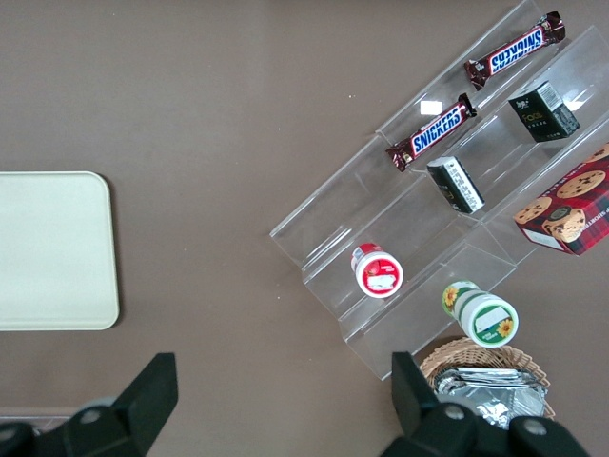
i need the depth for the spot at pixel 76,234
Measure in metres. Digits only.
0.615

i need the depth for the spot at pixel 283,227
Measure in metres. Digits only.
0.605

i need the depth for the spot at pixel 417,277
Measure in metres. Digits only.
0.549

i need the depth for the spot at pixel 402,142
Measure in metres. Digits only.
0.516

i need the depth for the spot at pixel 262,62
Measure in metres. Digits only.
0.573

